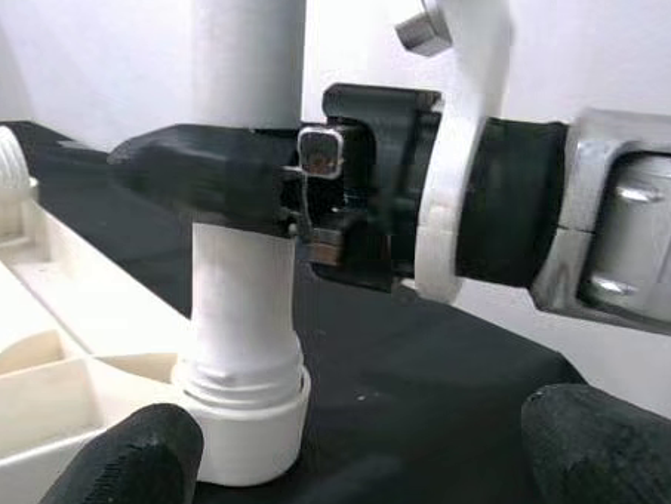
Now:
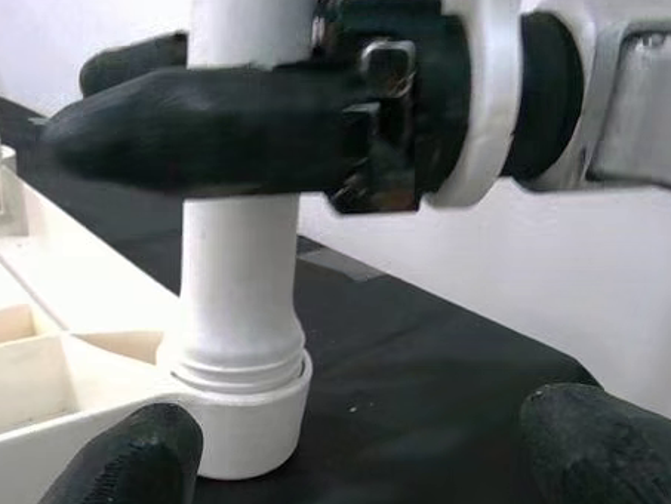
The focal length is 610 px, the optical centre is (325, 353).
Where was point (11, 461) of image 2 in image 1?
[40, 472]
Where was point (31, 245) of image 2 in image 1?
[53, 270]
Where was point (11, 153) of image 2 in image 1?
[35, 183]
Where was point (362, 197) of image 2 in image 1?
moved
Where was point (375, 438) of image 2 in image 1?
[375, 447]
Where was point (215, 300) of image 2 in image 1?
[221, 324]
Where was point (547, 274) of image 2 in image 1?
hidden
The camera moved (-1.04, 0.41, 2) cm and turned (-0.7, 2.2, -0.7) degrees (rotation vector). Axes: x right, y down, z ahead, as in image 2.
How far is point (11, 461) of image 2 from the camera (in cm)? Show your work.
Same point in image 1: (40, 472)
Lens distortion: small
Corrected for the turn = (40, 472) rotated by (0.7, -2.2, 0.7) degrees = (10, 463)
Shift in y = 463 - 461 = 2 px, too small to triangulate
Estimated depth ≈ 17.5 cm
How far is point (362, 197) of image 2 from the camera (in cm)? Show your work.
Same point in image 1: it moved, so can't triangulate
Estimated depth ≈ 16.4 cm
